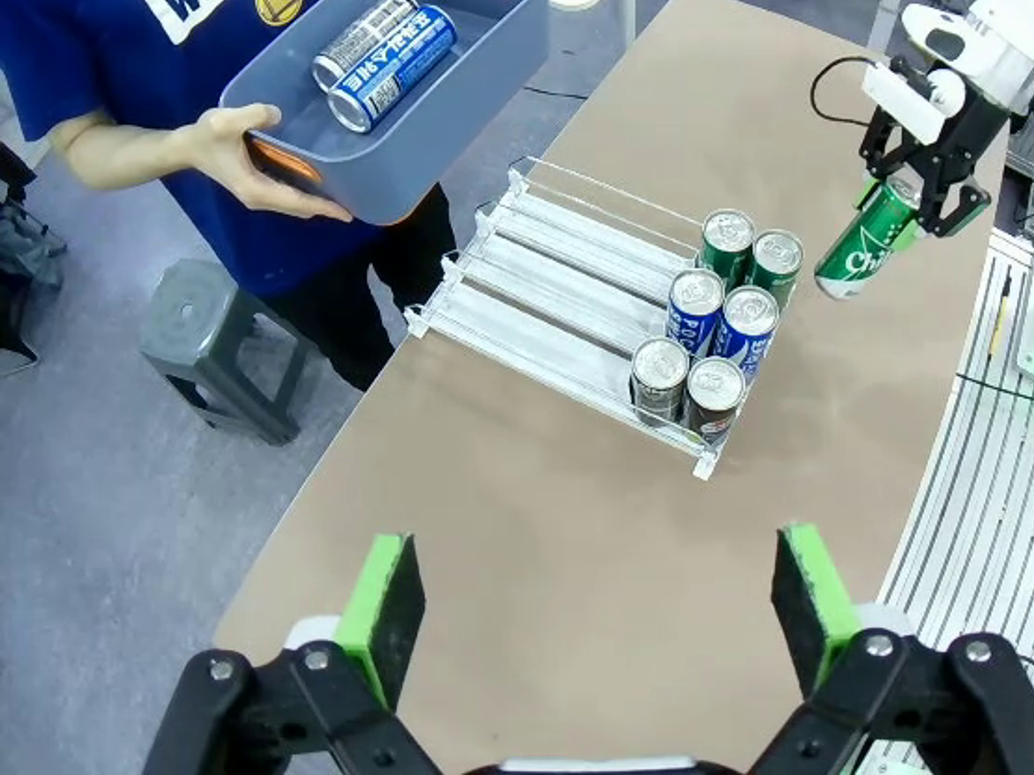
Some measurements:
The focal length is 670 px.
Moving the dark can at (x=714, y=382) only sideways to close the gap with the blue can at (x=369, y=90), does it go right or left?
left
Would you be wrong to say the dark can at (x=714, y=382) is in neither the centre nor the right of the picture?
yes
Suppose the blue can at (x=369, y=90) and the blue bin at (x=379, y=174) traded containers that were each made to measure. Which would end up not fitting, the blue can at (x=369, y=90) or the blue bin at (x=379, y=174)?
the blue bin
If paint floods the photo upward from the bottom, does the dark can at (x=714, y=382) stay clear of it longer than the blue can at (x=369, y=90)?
no
